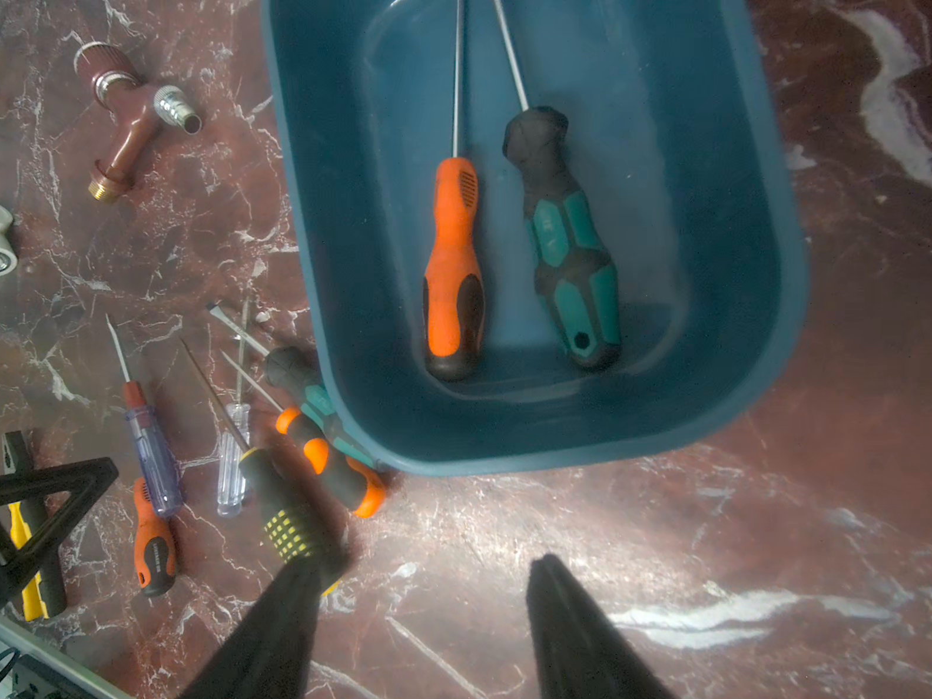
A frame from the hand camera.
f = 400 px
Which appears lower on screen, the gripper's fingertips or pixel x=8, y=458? The gripper's fingertips.
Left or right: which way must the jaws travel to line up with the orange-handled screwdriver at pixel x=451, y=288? right
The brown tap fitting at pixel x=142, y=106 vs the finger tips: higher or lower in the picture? Higher.
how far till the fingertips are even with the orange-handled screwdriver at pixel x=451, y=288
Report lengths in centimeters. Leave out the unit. 11.5
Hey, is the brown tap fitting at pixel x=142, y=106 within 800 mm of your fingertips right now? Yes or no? Yes.
